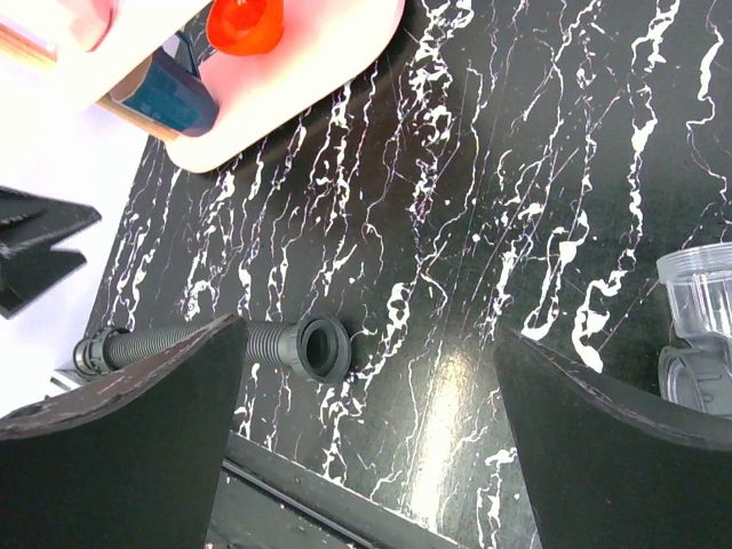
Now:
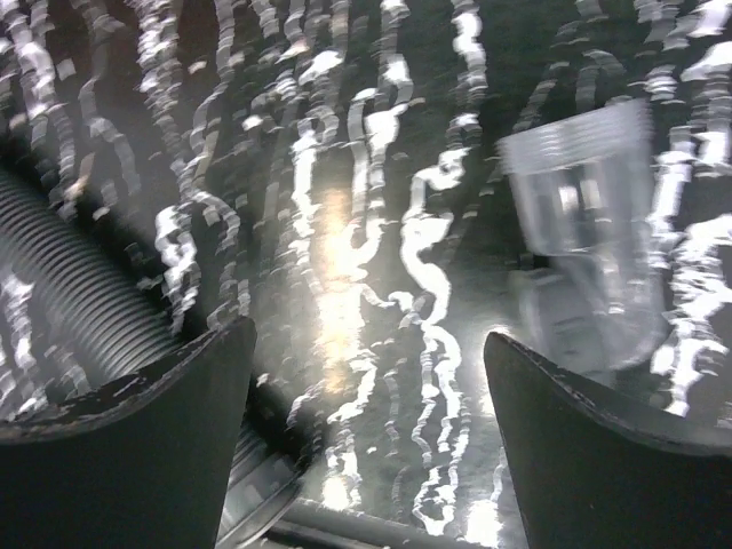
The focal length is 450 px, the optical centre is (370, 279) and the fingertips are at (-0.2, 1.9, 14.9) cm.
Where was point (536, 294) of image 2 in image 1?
[679, 359]
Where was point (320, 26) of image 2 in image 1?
[531, 190]
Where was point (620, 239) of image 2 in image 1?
out of view
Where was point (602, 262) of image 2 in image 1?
out of view
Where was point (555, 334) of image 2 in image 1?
[693, 385]
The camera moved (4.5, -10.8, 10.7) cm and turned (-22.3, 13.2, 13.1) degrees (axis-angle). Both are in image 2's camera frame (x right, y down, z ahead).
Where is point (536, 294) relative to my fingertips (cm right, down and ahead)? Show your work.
In image 1: (679, 359)
Lens distortion: small
Without the rotation = (679, 359) rotated by (22.3, -13.2, -13.1) degrees = (542, 128)
Parallax in y = 128 - 294 = -166 px
Pixels from centre = 128 - 279 = -151 px
Depth = (focal length * move down - pixels from centre * move ahead) / parallax = (450 * (-10.8) - (-151) * 10.7) / (-166) = (-4860 - (-1615.7)) / (-166) = -3244.3 / (-166) = 19.5 cm
Right of the camera = (x - centre x) * depth / focal length = (536 - 370) * 19.5 / 450 = 7.2 cm
Down from the camera = (y - centre y) * depth / focal length = (294 - 279) * 19.5 / 450 = 0.7 cm
Offset = (right, down, depth) - fingertips = (7.2, 0.7, 19.5) - (-0.2, 1.9, 14.9) = (7.4, -1.2, 4.6) cm
Between the fingers? no
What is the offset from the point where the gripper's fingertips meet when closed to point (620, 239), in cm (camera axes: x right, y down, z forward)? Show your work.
In image 1: out of view, so can't triangulate
Depth: about 19.0 cm
Right of the camera = (x - centre x) * depth / focal length = (620 - 370) * 19.0 / 450 = 10.6 cm
Down from the camera = (y - centre y) * depth / focal length = (239 - 279) * 19.0 / 450 = -1.7 cm
Offset = (right, down, depth) - fingertips = (10.6, -1.7, 19.0) - (-0.2, 1.9, 14.9) = (10.8, -3.6, 4.1) cm
Between the fingers? no
